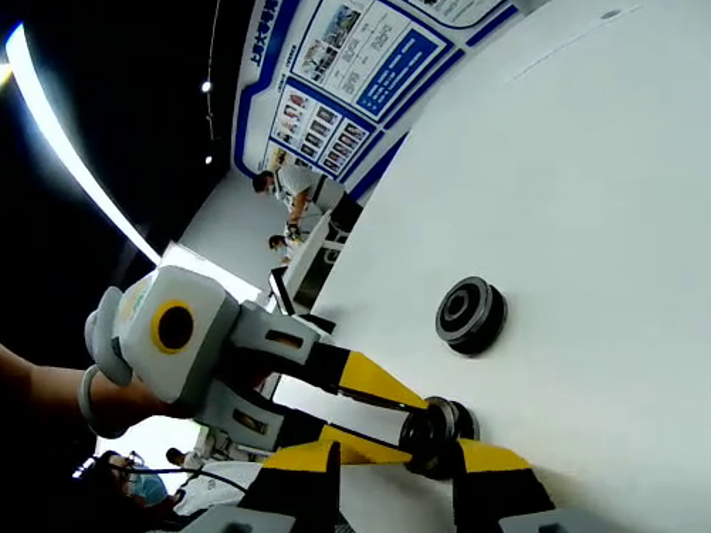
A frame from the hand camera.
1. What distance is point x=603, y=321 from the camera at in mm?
92
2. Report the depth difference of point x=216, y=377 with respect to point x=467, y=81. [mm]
-475
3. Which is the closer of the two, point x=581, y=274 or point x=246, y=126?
point x=581, y=274
